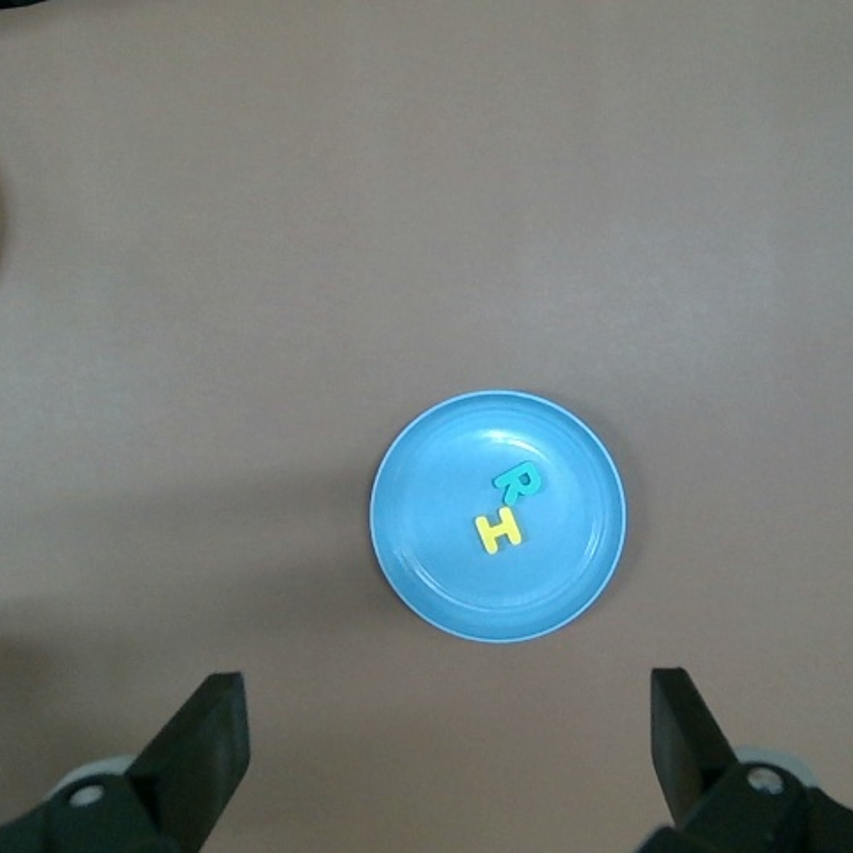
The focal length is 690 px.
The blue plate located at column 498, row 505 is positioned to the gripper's right.
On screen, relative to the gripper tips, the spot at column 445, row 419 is higher.
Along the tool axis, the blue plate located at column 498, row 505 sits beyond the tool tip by 380mm.
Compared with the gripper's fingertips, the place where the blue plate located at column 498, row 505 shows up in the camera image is higher.
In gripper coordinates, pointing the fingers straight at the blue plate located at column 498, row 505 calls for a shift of 16mm to the right and 45mm down.
